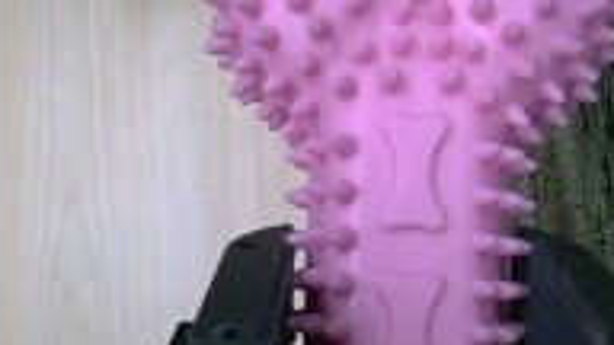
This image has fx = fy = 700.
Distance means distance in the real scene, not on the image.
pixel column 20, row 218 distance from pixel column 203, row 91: 4 in
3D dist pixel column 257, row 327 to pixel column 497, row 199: 1 in
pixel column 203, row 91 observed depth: 12 in
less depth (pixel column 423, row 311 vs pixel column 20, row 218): pixel column 423, row 311
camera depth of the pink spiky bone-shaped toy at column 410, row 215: 3 in
